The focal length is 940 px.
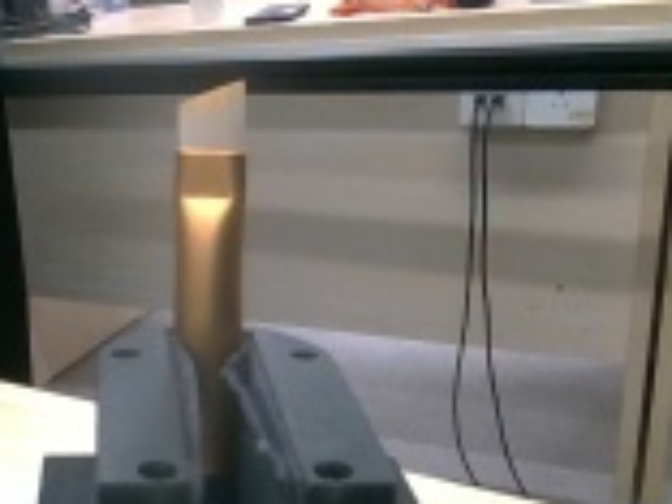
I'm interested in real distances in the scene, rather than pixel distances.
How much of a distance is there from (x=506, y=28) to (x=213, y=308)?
127.9 cm

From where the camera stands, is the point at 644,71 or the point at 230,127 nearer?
the point at 230,127

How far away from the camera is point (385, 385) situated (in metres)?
1.64

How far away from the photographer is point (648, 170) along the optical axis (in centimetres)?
133.7

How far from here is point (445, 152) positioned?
1.42 metres

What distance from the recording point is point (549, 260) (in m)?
1.42

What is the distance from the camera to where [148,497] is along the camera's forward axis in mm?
73

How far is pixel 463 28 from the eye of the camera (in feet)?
4.39

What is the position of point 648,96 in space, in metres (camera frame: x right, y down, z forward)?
(0.377, -0.189, 1.311)

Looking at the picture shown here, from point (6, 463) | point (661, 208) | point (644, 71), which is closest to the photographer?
point (6, 463)

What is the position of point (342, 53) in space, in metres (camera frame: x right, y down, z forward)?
(0.000, -0.211, 1.061)

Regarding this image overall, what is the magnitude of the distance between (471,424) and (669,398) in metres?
0.31

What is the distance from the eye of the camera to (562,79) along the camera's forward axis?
3.199 feet

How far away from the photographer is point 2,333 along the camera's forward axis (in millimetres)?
1409

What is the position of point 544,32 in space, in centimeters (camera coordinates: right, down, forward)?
(24.5, -26.6, 127.0)

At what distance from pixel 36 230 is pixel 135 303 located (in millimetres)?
255

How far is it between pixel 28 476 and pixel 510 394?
127.3 cm

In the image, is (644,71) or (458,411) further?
(458,411)

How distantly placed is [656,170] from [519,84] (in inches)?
16.43

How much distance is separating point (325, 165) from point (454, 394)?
0.43m

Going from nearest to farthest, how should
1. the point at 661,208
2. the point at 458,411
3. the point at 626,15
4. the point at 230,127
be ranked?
1. the point at 230,127
2. the point at 626,15
3. the point at 661,208
4. the point at 458,411

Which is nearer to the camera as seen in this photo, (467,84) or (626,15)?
(467,84)

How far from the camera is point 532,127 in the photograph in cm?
136.3
